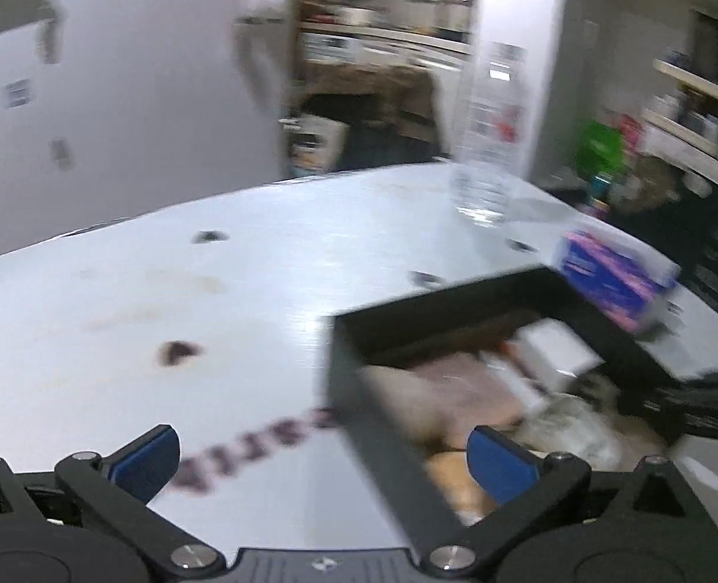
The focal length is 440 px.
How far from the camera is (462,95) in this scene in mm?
1878

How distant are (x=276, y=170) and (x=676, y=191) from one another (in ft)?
4.500

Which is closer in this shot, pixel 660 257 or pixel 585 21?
pixel 660 257

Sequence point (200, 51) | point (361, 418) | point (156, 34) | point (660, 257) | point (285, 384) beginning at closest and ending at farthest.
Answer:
point (361, 418), point (285, 384), point (660, 257), point (156, 34), point (200, 51)

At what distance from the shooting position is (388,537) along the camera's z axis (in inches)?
8.31

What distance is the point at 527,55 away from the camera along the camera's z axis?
151.5cm

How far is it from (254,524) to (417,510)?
3.51 inches

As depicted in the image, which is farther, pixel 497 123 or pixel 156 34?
pixel 156 34

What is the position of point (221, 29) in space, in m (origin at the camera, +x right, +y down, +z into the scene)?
(-0.306, -0.625, 0.863)

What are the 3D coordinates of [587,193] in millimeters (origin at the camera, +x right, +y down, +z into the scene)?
(985, -436, 1674)

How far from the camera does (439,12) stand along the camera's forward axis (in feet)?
7.230

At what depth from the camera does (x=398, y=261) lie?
0.438 m

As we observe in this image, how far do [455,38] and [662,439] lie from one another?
2.062 meters

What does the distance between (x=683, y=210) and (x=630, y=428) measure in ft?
4.667

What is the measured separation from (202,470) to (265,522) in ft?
0.165

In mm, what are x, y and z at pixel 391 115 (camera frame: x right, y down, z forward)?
(97, -492, 1157)

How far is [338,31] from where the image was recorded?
2.438m

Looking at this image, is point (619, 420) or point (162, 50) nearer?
point (619, 420)

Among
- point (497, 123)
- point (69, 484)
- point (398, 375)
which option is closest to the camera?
point (69, 484)

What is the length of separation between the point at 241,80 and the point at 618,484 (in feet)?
3.647

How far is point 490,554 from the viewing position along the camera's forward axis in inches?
2.34

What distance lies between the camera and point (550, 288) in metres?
0.331

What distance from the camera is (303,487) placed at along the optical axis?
231 millimetres
